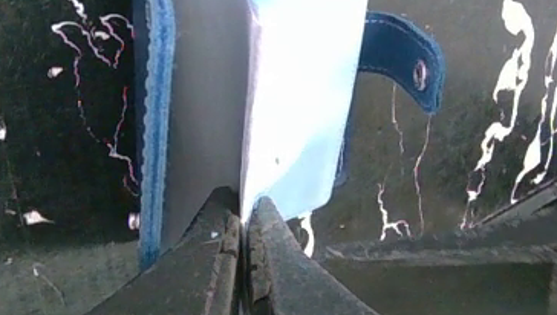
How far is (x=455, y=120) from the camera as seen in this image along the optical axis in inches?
11.29

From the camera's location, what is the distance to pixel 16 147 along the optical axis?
171 millimetres

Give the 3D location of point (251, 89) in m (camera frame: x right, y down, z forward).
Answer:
(-0.005, -0.013, 0.125)

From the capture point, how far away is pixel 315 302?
85mm

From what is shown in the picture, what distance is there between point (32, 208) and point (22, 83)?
3.7 centimetres

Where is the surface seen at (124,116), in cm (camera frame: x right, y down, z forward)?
(-4.4, -1.2, 18.7)

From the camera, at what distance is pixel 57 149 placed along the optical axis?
0.587 ft

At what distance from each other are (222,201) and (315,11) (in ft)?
0.157

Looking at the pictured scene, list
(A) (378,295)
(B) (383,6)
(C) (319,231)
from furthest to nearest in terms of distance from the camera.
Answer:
(C) (319,231) → (B) (383,6) → (A) (378,295)

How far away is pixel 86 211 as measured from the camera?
0.633 feet

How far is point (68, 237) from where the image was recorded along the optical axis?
193mm

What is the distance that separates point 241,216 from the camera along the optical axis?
133mm

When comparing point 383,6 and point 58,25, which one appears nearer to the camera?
point 58,25

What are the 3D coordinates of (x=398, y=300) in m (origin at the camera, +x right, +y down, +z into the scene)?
(0.029, 0.034, 0.163)

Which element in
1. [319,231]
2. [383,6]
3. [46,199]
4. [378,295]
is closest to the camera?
[378,295]

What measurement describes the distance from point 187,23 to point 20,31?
0.051 m

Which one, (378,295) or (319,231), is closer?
(378,295)

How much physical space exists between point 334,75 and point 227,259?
0.068m

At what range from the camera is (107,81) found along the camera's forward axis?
0.180 m

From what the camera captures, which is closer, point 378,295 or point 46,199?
point 378,295

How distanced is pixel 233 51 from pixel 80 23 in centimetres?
6.1

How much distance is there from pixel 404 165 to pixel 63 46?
158mm

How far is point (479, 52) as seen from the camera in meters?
0.277
